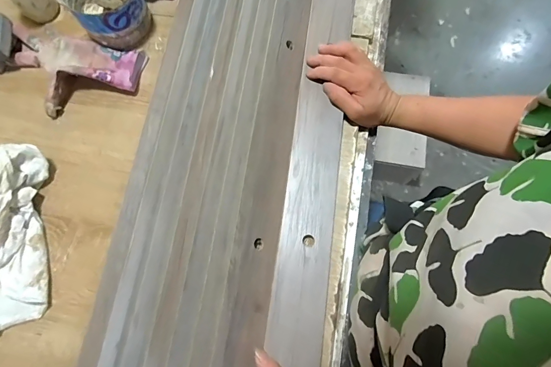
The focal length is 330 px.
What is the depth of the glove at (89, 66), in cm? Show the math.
Endpoints: (13, 62), (137, 91)
Real size ≈ 19.5 cm
Apparent size = √((137 − 13)² + (91 − 62)²) = 127 px
Depth = focal length × real size / apparent size = 330 × 19.5 / 127 = 50.7 cm
